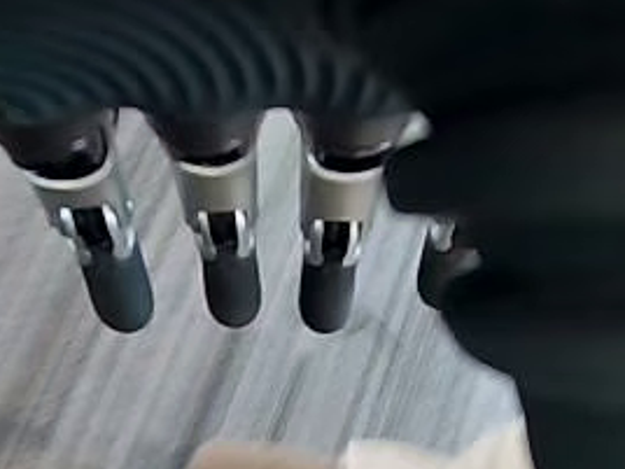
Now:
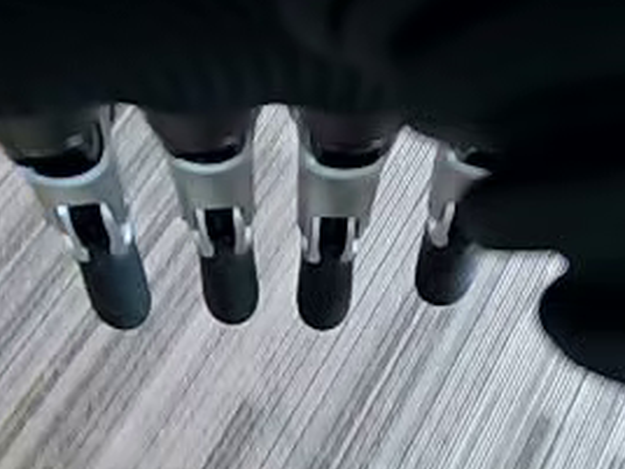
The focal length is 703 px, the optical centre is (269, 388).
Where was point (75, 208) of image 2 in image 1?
on the gripper
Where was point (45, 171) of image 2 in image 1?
on the gripper
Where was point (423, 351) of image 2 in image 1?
hidden
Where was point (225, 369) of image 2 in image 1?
out of view
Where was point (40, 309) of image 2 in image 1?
out of view
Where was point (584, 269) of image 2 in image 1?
on the gripper
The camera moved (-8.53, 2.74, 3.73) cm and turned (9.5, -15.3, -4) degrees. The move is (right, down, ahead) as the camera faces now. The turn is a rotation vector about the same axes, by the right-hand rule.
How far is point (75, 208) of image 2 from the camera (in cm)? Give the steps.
Same point in image 1: it moves with the camera, so can't triangulate
Depth ≈ 13.6 cm
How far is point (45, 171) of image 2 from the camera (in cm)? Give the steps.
Same point in image 1: it moves with the camera, so can't triangulate
Depth ≈ 12.3 cm
